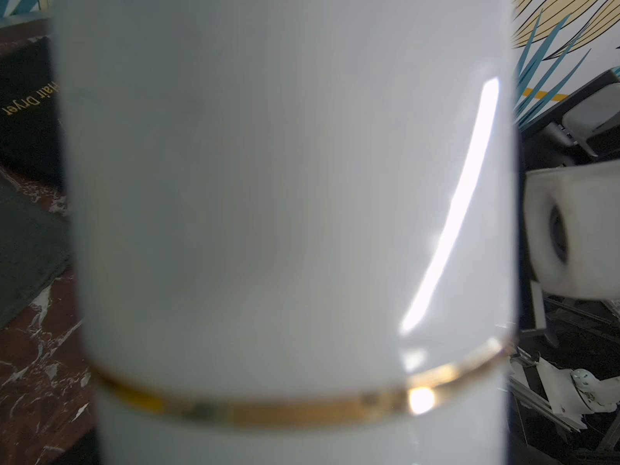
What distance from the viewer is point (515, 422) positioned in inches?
27.90

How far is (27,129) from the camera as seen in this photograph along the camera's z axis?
0.33m

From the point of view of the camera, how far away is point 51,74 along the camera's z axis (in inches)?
14.92

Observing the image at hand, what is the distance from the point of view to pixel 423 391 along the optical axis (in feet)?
0.30

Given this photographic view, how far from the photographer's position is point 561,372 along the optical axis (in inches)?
34.34

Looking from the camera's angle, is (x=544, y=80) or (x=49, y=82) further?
(x=544, y=80)

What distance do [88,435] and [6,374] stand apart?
309mm

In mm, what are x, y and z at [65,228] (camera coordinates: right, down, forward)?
(-308, -5, 309)

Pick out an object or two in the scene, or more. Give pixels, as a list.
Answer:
- barrel (286, 201)

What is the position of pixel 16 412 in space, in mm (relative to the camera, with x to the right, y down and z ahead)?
(-279, 160, 230)

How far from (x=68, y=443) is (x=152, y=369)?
27.2cm

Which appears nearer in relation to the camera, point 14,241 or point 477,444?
point 477,444

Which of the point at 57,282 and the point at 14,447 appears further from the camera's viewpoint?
the point at 57,282

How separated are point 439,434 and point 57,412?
0.35 metres

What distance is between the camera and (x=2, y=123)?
0.31 m

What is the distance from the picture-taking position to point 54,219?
1.002ft

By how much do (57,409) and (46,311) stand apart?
9.6 cm

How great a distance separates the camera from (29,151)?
12.57 inches
